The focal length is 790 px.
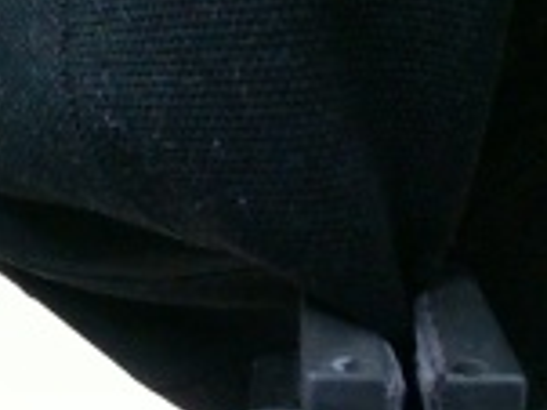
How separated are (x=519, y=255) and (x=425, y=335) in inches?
1.29

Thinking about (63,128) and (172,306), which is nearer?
(63,128)

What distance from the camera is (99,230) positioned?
10.3 cm

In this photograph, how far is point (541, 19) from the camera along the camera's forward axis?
0.319 ft

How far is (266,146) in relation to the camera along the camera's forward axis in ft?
0.25

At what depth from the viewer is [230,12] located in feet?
0.23

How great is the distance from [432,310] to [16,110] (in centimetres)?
5.1

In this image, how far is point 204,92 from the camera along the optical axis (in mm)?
75

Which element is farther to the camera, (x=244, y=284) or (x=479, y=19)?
(x=244, y=284)

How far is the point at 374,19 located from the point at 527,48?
32 millimetres

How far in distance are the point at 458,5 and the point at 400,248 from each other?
27 mm

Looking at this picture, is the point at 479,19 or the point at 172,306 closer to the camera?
the point at 479,19

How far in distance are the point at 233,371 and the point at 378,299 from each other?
2.34 inches

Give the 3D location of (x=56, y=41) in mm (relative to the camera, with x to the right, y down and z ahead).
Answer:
(-22, -16, 82)

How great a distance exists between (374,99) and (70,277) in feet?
0.21

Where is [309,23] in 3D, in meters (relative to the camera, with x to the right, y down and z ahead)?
(0.003, -0.016, 0.071)

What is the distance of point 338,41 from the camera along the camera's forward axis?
0.237 ft

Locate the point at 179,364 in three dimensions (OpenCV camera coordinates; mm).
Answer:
(-17, 28, 139)

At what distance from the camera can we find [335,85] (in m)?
0.07

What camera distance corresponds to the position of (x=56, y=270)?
0.12 metres

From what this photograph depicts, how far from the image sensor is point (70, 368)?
0.970ft
